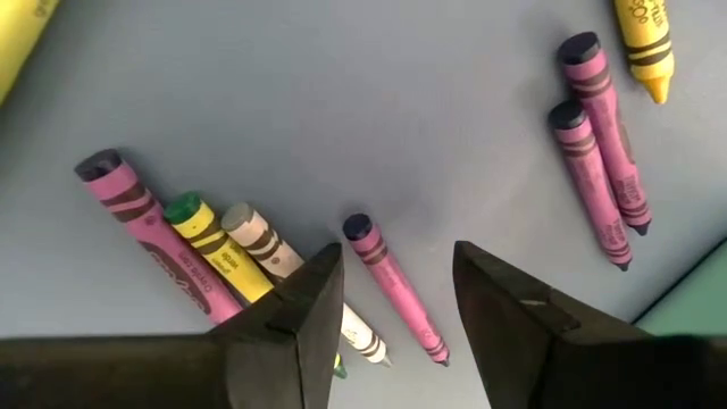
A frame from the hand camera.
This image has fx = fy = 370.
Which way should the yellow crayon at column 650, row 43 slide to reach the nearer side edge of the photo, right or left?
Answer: Right
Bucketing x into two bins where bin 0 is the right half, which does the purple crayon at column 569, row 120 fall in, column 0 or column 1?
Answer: Column 0
